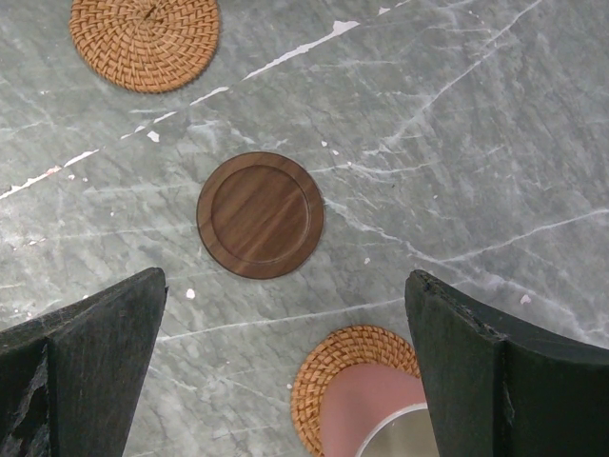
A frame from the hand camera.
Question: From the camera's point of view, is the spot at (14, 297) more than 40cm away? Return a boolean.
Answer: False

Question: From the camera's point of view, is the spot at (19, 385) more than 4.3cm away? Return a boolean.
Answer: True

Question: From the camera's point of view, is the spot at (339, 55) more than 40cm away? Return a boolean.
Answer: False

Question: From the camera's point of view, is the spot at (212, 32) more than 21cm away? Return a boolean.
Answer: True

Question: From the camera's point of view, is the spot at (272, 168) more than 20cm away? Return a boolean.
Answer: True

